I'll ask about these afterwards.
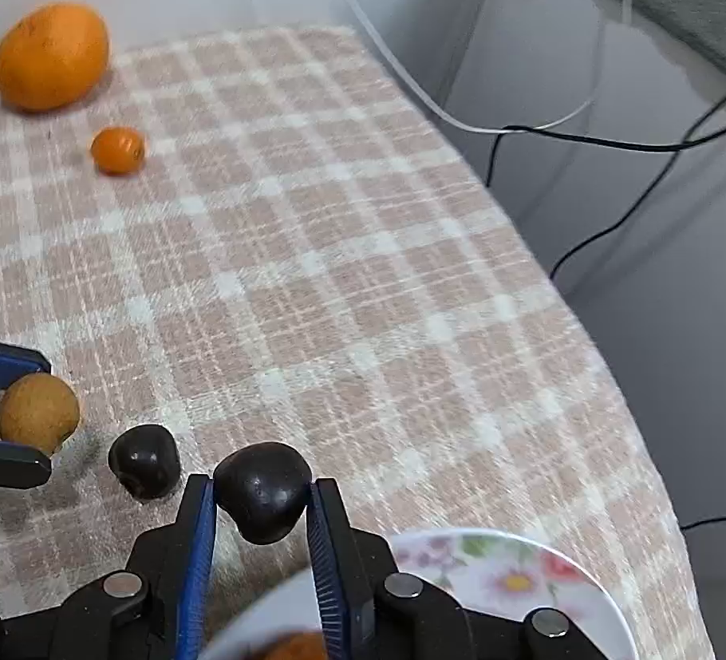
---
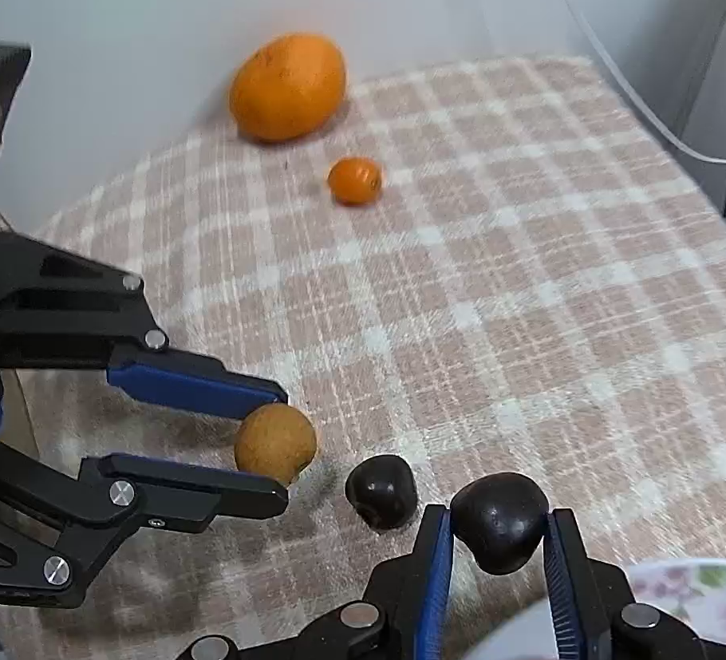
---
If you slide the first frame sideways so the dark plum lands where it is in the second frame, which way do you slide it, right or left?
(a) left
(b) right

(b)

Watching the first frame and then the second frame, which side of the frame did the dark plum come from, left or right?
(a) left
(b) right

(a)

